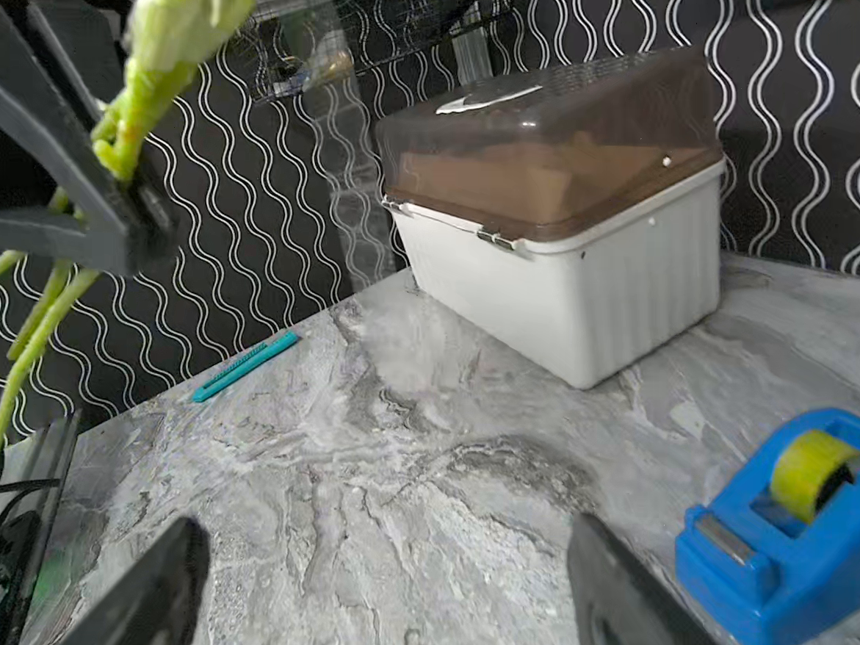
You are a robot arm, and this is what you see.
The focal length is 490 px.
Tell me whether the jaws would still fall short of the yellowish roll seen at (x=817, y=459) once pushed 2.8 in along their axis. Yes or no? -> yes
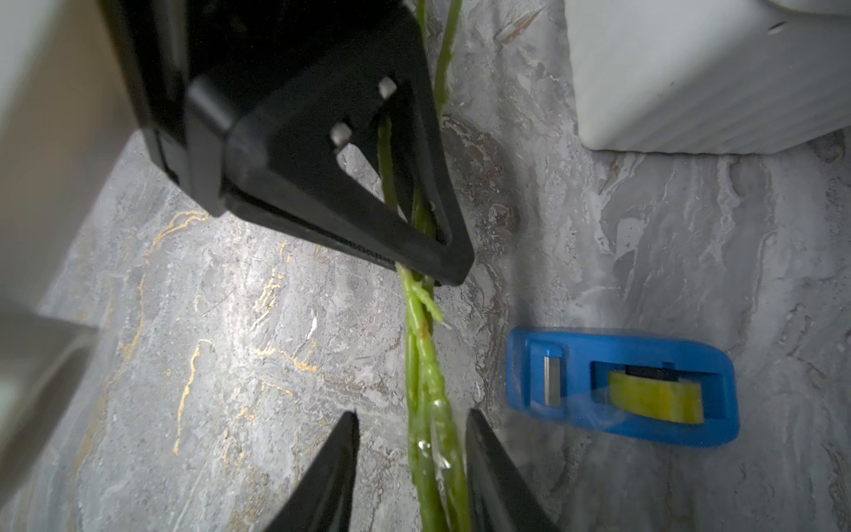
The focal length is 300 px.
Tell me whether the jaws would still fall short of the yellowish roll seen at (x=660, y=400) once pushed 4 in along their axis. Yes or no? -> no
